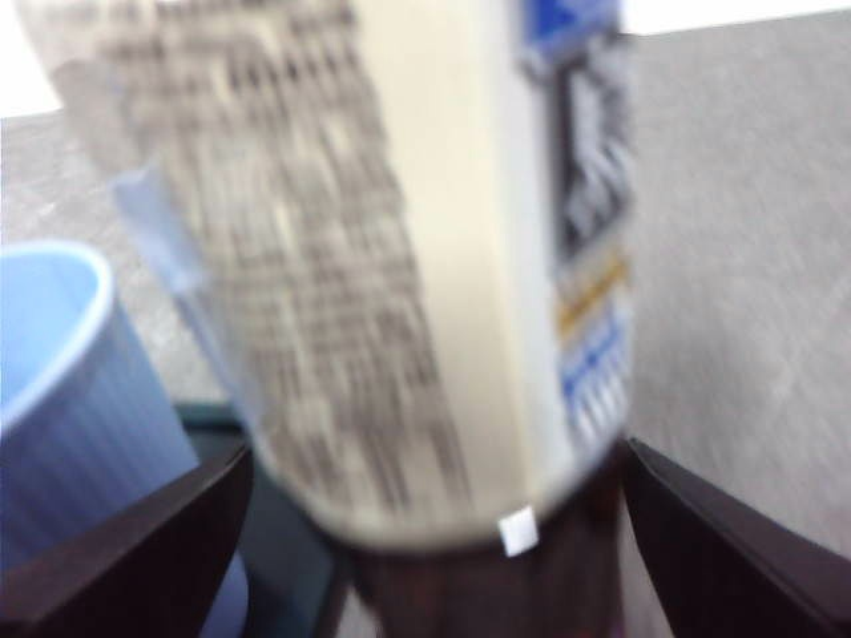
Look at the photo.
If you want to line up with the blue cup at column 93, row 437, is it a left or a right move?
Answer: left
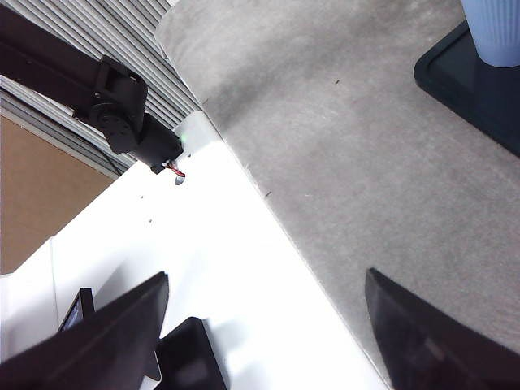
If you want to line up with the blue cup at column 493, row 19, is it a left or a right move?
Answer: right
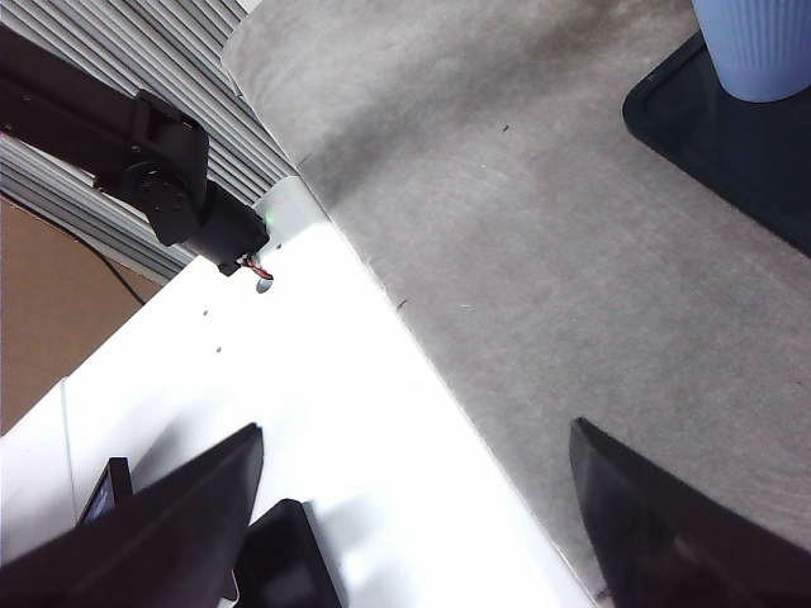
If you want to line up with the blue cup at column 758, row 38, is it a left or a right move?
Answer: right
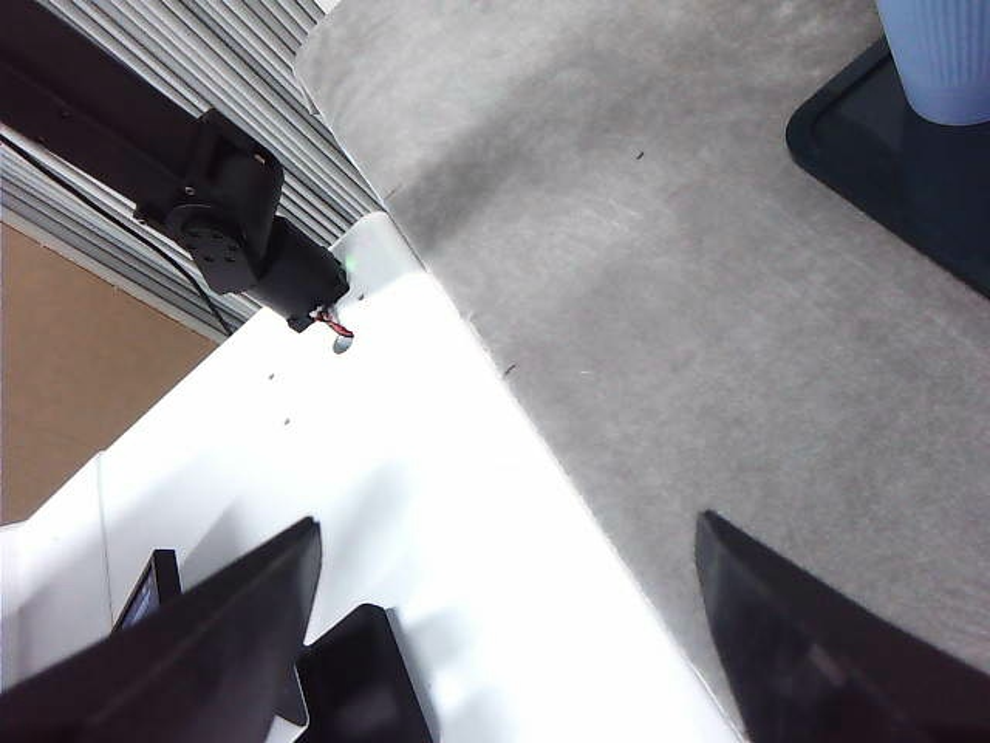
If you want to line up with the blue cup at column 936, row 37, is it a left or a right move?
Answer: right
